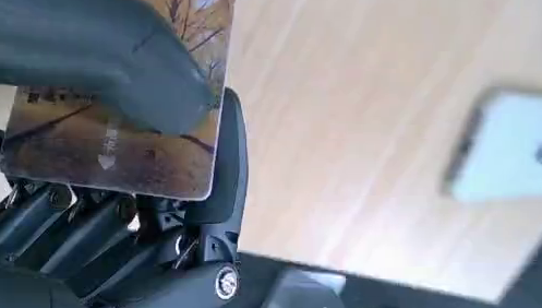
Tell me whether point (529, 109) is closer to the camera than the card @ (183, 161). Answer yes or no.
No.
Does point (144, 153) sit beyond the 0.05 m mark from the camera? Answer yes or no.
Yes.
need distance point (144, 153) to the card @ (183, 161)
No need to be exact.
Approx. 1 cm.
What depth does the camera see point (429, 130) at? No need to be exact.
Approx. 32 cm.
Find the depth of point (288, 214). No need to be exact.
Approx. 28 cm.
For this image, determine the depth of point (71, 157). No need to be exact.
Approx. 11 cm.
